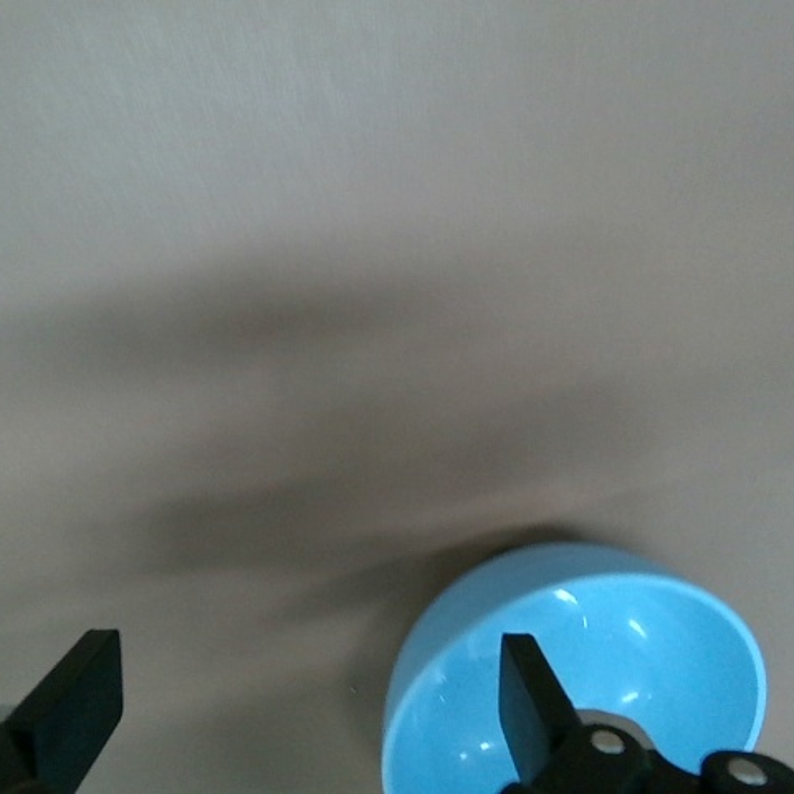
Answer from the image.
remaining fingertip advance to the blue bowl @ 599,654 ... 9.0 cm.
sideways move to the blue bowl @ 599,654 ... 10.9 cm to the right.
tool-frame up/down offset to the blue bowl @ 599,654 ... 4.7 cm down.
